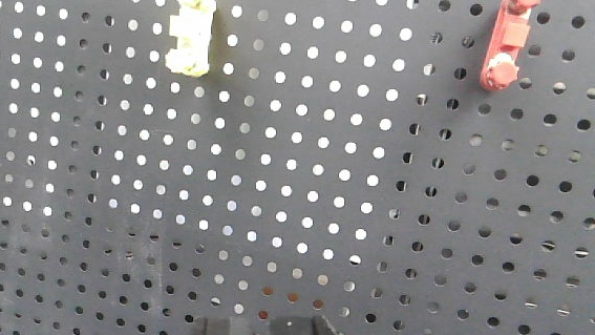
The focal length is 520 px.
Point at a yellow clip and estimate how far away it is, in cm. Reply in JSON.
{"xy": [190, 28], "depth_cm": 28.4}
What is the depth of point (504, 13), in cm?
25.6
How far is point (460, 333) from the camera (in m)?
0.302
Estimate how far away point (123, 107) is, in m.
0.336
